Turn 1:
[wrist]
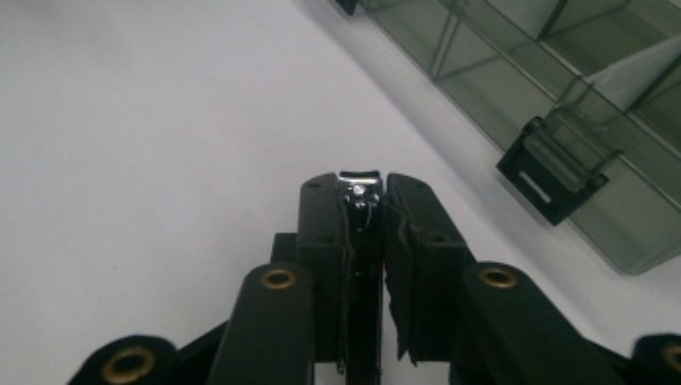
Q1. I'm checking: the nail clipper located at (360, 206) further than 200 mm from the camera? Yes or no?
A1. no

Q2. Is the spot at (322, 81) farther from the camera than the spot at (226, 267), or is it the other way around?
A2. the spot at (322, 81)

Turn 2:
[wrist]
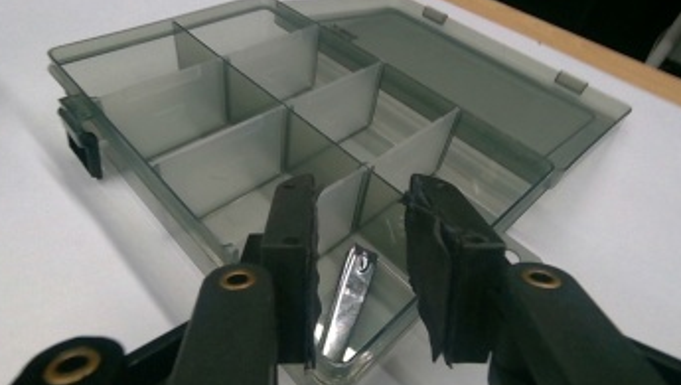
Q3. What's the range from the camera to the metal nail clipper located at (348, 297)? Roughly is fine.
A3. 164 mm

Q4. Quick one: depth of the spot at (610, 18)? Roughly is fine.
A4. 1463 mm

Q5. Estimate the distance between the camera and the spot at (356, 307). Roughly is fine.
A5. 162 mm

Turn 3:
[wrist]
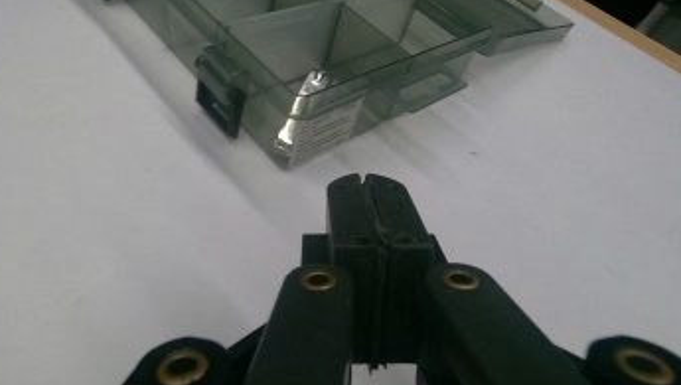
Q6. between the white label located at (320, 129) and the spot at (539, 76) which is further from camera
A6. the spot at (539, 76)

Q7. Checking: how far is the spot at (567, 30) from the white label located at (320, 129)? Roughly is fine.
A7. 241 mm

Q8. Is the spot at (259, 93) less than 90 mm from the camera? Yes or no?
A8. no

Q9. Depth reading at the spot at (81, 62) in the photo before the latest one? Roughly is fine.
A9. 200 mm

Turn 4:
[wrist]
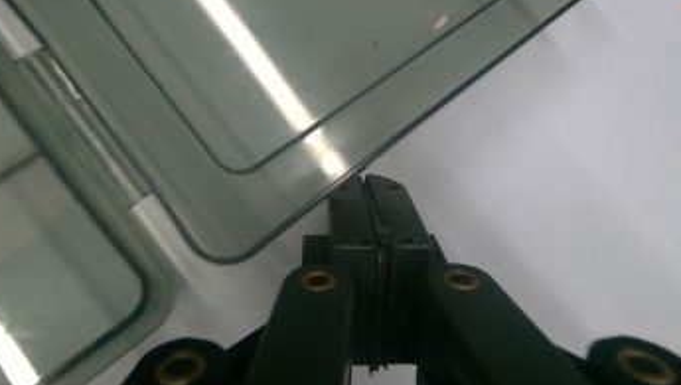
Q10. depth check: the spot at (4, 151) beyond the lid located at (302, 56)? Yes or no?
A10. no

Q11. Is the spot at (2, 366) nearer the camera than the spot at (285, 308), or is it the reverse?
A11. the spot at (285, 308)

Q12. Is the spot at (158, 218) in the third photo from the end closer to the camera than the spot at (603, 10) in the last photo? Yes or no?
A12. no

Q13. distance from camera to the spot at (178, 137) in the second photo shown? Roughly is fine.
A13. 214 mm

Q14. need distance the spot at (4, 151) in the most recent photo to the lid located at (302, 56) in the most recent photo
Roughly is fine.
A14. 77 mm

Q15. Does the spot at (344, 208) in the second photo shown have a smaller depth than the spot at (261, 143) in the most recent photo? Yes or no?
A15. no

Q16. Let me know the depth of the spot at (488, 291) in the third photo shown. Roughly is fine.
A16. 70 mm

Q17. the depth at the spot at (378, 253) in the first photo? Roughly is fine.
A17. 92 mm

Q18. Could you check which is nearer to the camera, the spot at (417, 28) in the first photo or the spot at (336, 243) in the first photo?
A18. the spot at (336, 243) in the first photo

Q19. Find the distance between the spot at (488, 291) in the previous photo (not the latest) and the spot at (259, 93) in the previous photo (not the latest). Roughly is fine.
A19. 120 mm

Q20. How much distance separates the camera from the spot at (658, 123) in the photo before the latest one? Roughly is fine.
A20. 279 mm

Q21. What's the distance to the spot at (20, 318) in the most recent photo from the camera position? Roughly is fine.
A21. 91 mm

